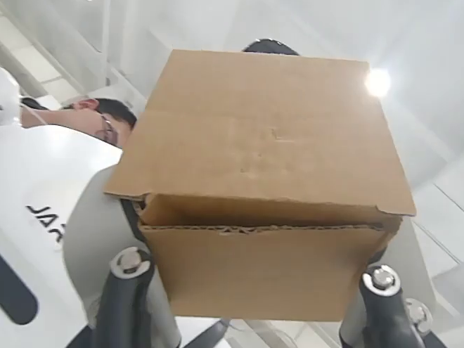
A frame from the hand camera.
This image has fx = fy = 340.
Width-wise, the small brown corrugated cardboard carton comes in at 8.5 cm.
